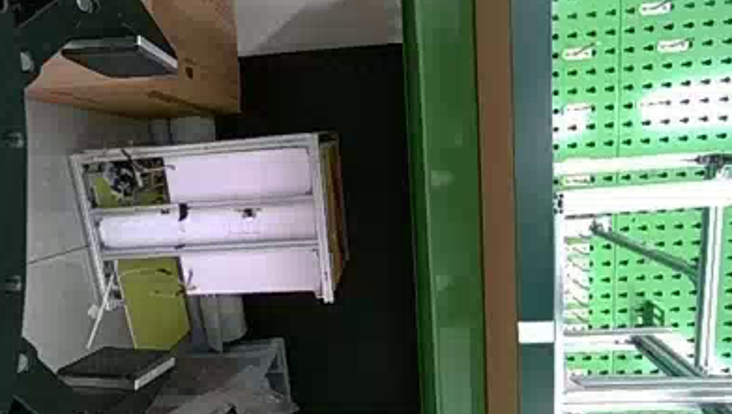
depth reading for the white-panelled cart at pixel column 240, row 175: 85 cm.
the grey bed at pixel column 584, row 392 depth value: Can't see any grey bed.
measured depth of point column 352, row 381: 135 cm.
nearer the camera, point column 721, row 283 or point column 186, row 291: Point column 186, row 291.
